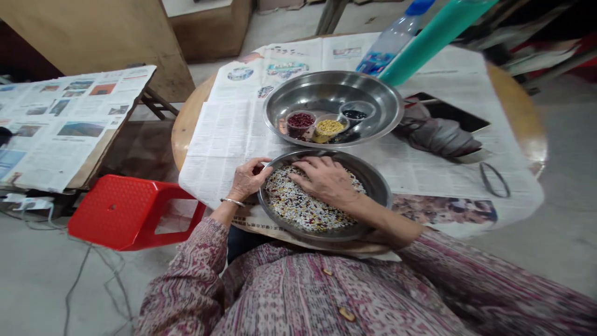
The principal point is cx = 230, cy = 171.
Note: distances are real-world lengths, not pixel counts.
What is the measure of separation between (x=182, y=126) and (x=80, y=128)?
569mm

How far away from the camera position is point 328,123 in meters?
0.336

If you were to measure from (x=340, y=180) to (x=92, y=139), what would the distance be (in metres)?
0.917

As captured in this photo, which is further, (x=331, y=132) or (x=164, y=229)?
(x=164, y=229)

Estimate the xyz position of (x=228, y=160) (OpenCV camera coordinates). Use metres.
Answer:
(-0.006, -0.040, 0.414)

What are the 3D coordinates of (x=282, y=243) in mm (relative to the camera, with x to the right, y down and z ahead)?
(125, 232, 361)

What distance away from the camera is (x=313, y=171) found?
0.289 m

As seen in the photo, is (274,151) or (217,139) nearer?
(274,151)

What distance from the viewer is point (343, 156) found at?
339 mm

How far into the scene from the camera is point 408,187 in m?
0.318

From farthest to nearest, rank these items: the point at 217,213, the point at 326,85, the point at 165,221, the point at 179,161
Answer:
the point at 165,221 → the point at 179,161 → the point at 326,85 → the point at 217,213

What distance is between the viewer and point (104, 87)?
0.796m

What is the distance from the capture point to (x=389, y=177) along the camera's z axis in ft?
1.086

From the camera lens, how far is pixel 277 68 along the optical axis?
50.3cm

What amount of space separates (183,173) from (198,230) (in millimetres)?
218

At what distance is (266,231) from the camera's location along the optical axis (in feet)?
1.068

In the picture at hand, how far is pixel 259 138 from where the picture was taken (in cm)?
41.9

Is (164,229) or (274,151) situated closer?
(274,151)

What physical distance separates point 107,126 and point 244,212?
0.776 metres

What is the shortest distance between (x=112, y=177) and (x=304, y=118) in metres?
0.697

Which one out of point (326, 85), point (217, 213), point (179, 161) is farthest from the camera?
point (179, 161)

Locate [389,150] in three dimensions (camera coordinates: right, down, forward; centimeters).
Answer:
(37.6, -6.5, 35.2)

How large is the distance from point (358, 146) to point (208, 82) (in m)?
0.572
